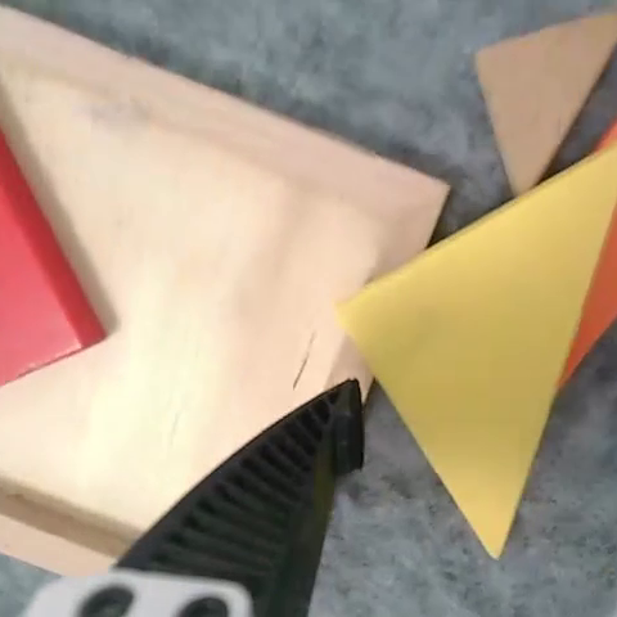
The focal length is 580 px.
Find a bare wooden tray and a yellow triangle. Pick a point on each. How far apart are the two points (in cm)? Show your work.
Bare wooden tray: at (217, 224), depth ~ 13.6 cm
Yellow triangle: at (463, 333), depth ~ 12.4 cm
Difference across the image ~ 6.1 cm
Depth difference = 13.6 - 12.4 = 1.2 cm
Distance = sqrt(difference across the image**2 + depth difference**2) = sqrt(6.1**2 + 1.2**2) = 6.2 cm
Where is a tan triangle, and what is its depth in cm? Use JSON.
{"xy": [540, 76], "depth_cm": 12.3}
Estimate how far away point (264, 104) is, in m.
0.135
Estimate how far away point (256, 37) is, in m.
0.133
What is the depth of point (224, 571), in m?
0.078
